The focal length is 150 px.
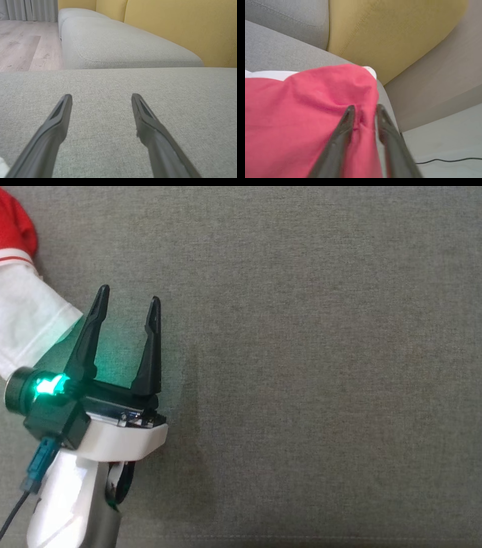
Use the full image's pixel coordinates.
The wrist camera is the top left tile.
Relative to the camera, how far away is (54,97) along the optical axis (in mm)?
205

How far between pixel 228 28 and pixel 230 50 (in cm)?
8.6

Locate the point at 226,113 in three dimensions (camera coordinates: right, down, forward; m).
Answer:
(0.153, 0.034, 0.226)

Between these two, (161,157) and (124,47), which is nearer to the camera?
(161,157)

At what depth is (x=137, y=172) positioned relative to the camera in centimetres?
13.0

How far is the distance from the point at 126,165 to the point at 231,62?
724 mm

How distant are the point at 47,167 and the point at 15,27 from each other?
9.835 ft

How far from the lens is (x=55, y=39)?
6.304 feet

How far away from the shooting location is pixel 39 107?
0.595ft

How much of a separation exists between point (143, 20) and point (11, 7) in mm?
3048

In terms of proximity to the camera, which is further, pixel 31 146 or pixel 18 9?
pixel 18 9

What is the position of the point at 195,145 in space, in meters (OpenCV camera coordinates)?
(0.081, 0.060, 0.165)

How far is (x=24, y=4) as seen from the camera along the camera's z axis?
279.2 centimetres

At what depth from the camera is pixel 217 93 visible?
278 mm

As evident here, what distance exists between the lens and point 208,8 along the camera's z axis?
27.70 inches

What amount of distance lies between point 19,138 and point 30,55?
1448mm

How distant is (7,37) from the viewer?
173.6cm

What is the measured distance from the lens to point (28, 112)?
169 mm

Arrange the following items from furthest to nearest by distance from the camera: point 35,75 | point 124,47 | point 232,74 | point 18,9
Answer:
point 18,9
point 124,47
point 232,74
point 35,75

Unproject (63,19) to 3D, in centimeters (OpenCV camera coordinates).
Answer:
(-54.1, -69.4, 141.1)

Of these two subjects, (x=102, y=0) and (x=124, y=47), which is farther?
(x=102, y=0)

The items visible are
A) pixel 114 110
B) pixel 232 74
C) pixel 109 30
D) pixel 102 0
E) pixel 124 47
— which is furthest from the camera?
pixel 102 0

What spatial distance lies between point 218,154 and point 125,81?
0.166 metres
